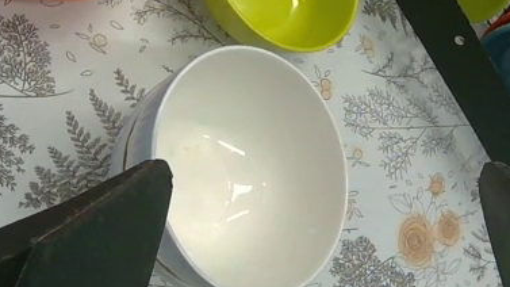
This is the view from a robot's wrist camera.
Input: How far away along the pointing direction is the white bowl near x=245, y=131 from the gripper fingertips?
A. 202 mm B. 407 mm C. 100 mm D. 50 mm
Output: C
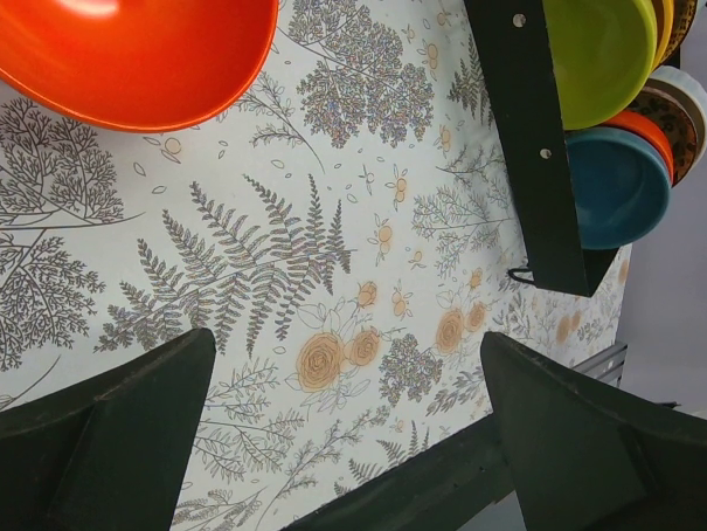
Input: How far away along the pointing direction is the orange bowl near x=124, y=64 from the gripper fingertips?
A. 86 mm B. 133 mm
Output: A
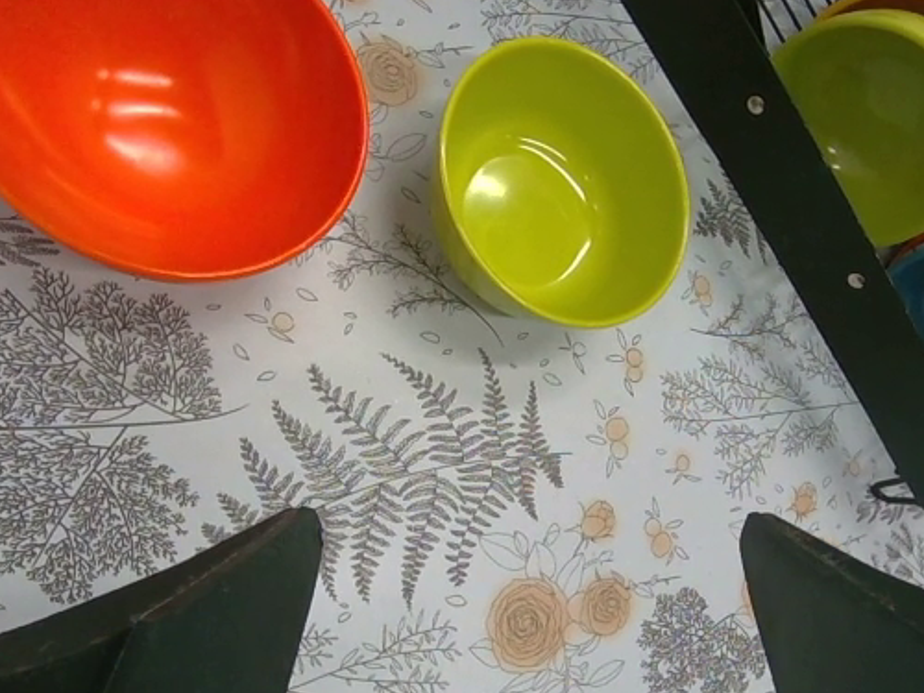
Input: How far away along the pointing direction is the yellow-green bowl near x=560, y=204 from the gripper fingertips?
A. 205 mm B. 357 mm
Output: A
